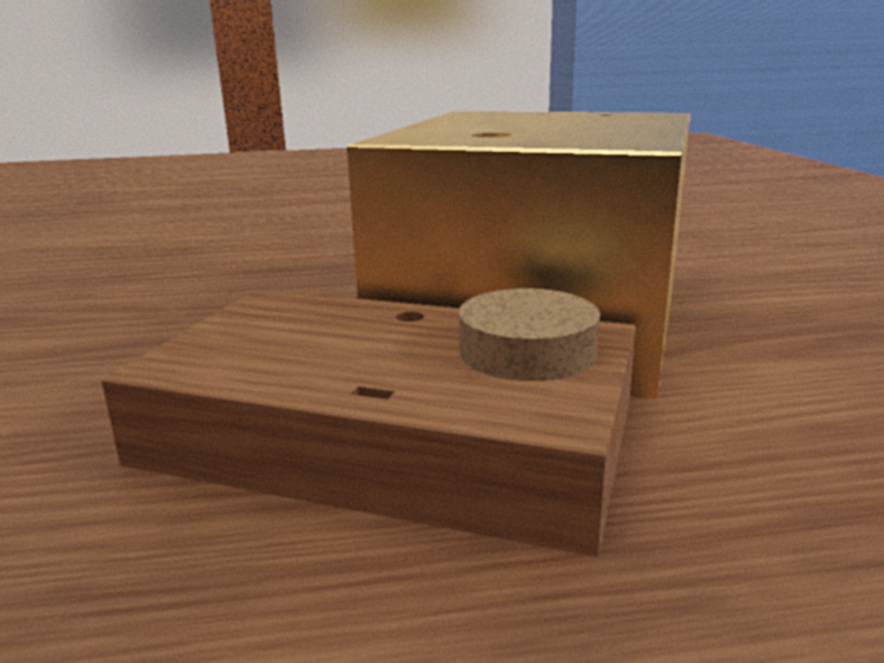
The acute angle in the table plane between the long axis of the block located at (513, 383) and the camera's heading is 71°.
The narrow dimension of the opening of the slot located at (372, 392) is 5 millimeters.
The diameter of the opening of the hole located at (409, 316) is 8 millimeters.
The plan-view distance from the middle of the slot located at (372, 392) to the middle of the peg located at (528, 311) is 43 millimeters.
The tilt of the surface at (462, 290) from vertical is 0°.
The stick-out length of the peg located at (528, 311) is 11 millimeters.
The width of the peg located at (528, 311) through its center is 35 millimeters.
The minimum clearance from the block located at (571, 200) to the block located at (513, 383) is 5 millimeters.
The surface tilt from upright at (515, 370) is 0°.
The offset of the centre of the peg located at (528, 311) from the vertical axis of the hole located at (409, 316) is 41 millimeters.
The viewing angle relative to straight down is 68°.
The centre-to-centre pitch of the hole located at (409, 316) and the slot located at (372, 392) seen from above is 48 millimeters.
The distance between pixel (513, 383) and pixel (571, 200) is 60 millimeters.
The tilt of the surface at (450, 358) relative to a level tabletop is 0°.
